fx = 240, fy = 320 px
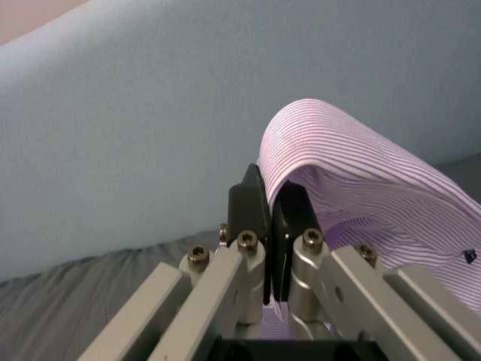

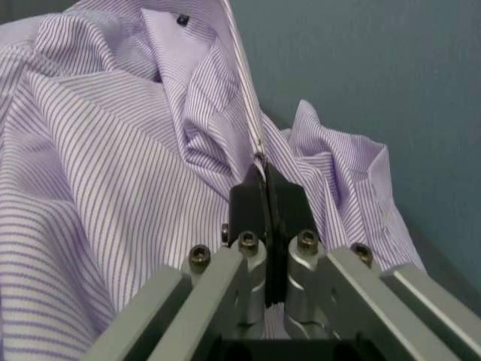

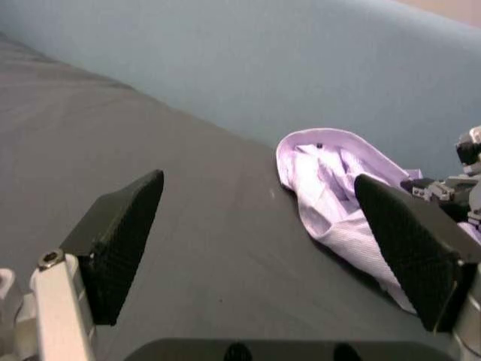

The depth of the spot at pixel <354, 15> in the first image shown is 35.6 cm.
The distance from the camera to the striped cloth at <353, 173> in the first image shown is 11.7 cm.
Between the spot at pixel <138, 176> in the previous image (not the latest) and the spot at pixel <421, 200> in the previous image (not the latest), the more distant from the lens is the spot at pixel <421, 200> in the previous image (not the latest).
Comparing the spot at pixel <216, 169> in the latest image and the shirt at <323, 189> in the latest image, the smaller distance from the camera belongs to the shirt at <323, 189> in the latest image.
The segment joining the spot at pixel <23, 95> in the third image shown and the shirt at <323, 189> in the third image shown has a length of 58.2 cm.
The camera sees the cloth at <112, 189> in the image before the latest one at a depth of 13.5 cm.
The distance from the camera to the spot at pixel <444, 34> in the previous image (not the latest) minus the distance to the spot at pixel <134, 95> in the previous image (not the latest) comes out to 10.1 cm.
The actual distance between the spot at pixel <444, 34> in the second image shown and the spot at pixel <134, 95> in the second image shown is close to 35.3 cm.
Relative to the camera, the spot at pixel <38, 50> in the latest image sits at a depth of 81.5 cm.
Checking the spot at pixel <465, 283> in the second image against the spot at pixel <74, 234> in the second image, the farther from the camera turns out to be the spot at pixel <465, 283> in the second image.
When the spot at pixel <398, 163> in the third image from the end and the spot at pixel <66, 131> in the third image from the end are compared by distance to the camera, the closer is the spot at pixel <398, 163> in the third image from the end.
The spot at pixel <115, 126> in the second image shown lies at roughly 15.2 cm from the camera.
